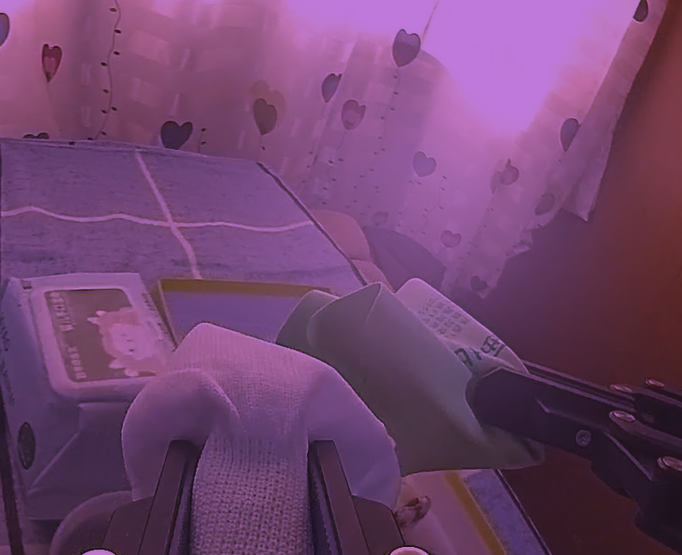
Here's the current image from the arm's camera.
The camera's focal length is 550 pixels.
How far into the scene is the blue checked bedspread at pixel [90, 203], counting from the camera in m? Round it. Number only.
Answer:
0.47
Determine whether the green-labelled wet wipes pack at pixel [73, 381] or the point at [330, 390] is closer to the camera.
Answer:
point at [330, 390]
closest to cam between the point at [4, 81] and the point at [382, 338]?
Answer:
point at [382, 338]
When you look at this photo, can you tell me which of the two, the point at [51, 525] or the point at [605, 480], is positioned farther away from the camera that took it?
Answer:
point at [51, 525]
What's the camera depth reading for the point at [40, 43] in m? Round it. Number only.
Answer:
0.53
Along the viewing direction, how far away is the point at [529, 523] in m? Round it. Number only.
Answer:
0.36
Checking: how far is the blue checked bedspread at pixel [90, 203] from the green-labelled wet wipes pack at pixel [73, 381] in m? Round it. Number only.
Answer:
0.30
